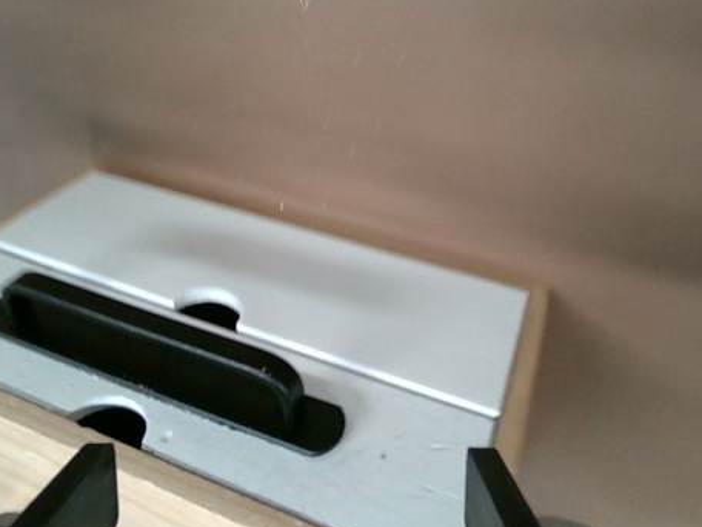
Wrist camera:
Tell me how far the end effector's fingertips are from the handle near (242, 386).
9.7 centimeters.

